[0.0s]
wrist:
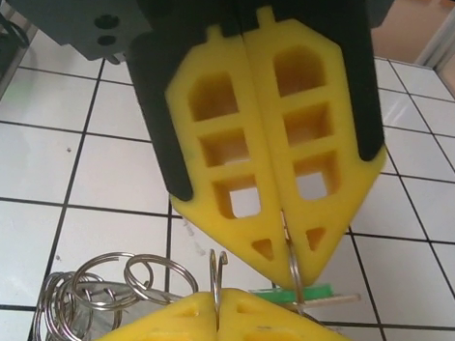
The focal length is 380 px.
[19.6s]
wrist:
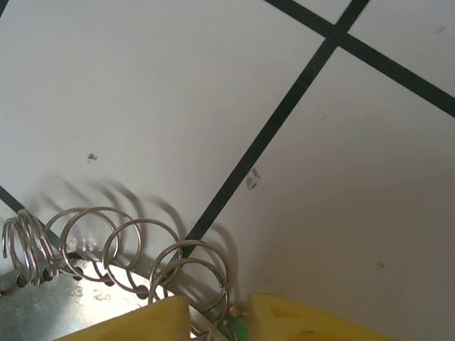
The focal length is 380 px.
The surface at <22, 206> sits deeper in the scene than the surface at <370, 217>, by 2.5 centimeters.
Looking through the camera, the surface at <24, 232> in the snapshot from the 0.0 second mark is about 32.5 centimeters away.
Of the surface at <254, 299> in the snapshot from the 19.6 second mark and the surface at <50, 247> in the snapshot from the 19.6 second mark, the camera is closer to the surface at <254, 299> in the snapshot from the 19.6 second mark.
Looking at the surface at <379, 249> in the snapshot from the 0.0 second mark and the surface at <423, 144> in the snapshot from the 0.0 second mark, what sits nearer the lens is the surface at <379, 249> in the snapshot from the 0.0 second mark.
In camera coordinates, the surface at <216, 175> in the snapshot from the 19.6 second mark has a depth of 11.1 centimeters.
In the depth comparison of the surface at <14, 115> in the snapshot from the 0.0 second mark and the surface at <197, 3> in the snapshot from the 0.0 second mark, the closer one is the surface at <197, 3> in the snapshot from the 0.0 second mark.
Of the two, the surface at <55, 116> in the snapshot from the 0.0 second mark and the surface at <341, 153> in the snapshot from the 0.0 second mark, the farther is the surface at <55, 116> in the snapshot from the 0.0 second mark.
